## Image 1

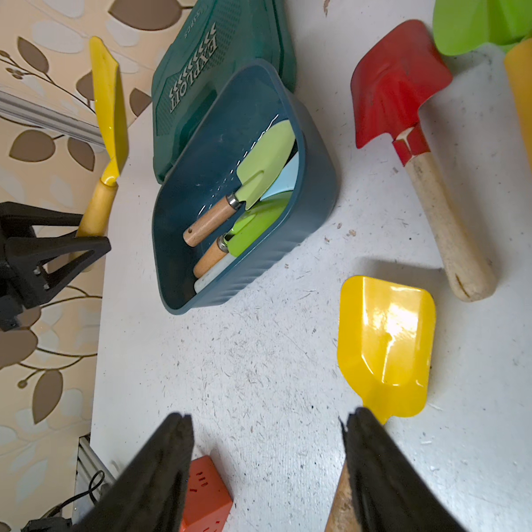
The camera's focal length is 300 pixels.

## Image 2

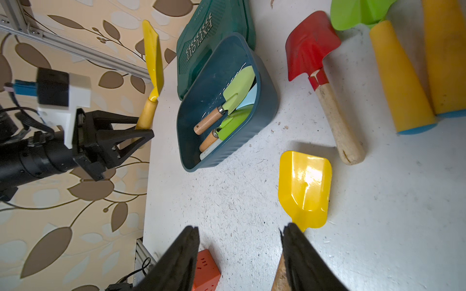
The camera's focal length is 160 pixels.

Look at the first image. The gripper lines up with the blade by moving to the right.
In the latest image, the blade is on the right.
